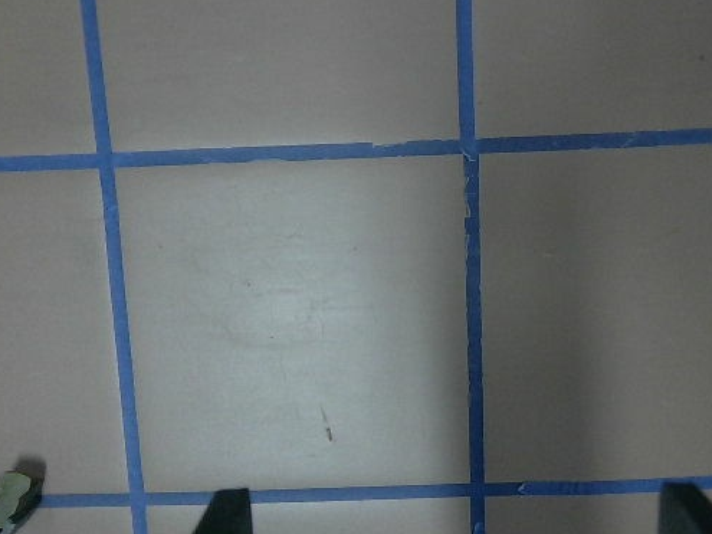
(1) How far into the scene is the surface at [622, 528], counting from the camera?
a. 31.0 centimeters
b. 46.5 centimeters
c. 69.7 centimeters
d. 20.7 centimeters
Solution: b. 46.5 centimeters
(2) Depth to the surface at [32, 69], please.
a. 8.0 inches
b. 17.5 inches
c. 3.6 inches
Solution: b. 17.5 inches
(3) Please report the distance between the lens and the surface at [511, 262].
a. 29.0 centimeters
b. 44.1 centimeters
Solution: b. 44.1 centimeters
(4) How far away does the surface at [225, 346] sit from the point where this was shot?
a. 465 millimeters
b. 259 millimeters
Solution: a. 465 millimeters
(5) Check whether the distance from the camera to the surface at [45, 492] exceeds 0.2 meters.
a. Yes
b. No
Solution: a. Yes
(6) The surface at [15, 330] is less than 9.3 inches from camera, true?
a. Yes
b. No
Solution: b. No
